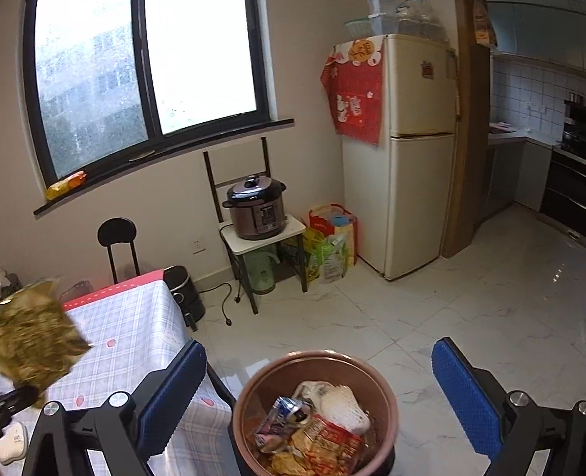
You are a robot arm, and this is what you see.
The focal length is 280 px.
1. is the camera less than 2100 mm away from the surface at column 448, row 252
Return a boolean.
true
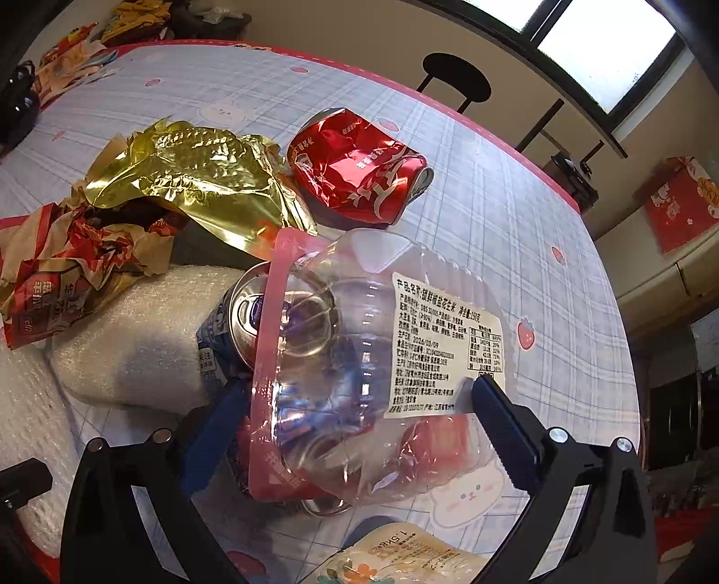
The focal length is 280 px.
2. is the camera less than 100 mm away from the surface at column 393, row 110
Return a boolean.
false
